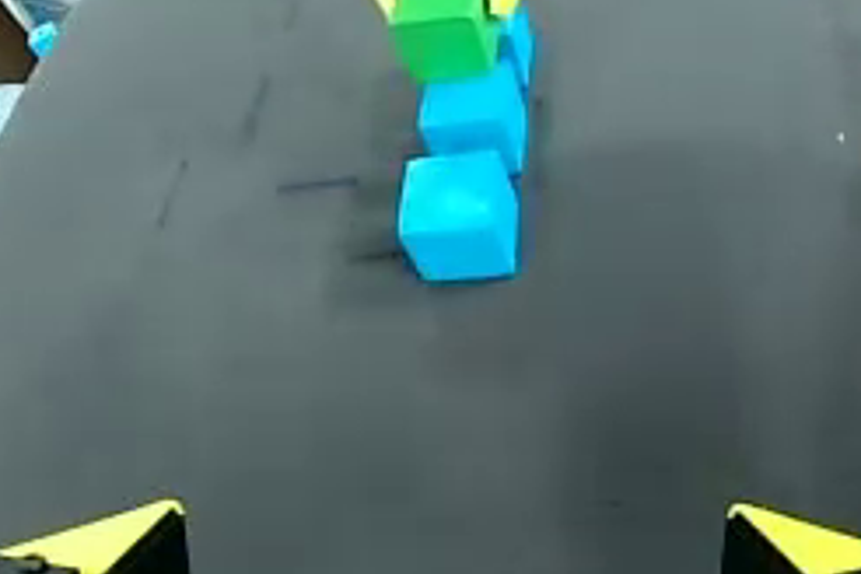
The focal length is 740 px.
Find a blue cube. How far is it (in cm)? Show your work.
Pixel: (460, 197)
Opposite edges: (458, 155), (458, 278)
Apparent size = 278 - 155 = 123 px
Physical size ~ 3.9 cm
Depth = focal length * physical size / apparent size = 740 * 3.9 / 123 = 23.5 cm
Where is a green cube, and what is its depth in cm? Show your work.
Pixel: (442, 29)
Opposite edges: (393, 24), (495, 24)
Apparent size = 495 - 393 = 102 px
Physical size ~ 3.4 cm
Depth = focal length * physical size / apparent size = 740 * 3.4 / 102 = 24.7 cm
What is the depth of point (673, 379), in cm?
20.0
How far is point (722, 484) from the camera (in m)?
0.179
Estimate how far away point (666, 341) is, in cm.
20.8
